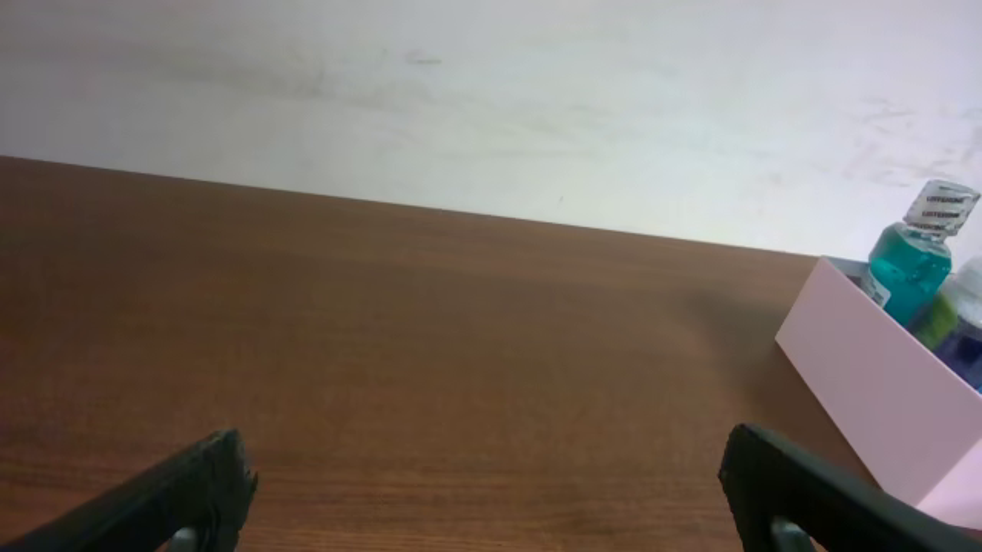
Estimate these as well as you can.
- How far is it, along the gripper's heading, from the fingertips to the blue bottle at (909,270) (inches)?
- 10.4 inches.
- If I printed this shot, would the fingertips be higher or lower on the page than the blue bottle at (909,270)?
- Lower.
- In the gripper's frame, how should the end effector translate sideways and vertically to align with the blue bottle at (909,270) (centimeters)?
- Right 31.1 centimeters / down 8.5 centimeters.
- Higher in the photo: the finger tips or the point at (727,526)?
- The finger tips.
